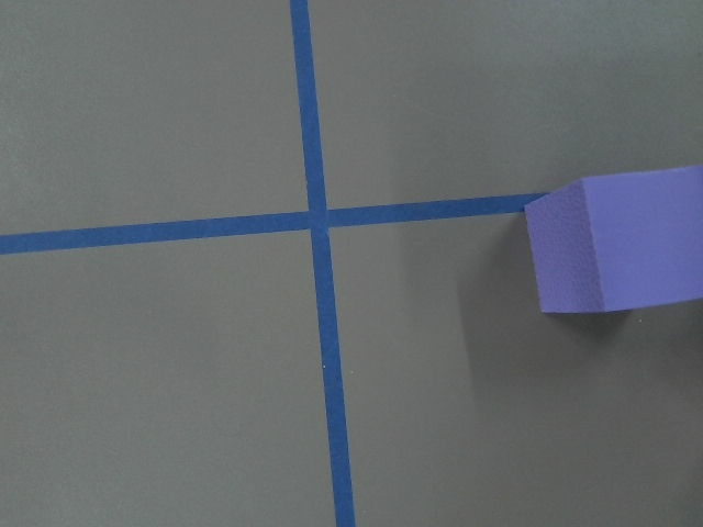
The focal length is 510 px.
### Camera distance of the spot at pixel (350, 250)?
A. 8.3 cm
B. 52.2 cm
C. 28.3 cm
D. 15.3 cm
C. 28.3 cm

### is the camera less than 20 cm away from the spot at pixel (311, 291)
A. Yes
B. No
B. No

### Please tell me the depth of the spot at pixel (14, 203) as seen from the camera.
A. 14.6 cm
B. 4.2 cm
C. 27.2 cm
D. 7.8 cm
C. 27.2 cm

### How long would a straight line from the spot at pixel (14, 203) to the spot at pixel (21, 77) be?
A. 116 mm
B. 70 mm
B. 70 mm

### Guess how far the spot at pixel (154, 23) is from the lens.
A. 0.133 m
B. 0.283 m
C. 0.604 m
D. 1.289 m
B. 0.283 m

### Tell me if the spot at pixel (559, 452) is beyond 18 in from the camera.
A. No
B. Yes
A. No

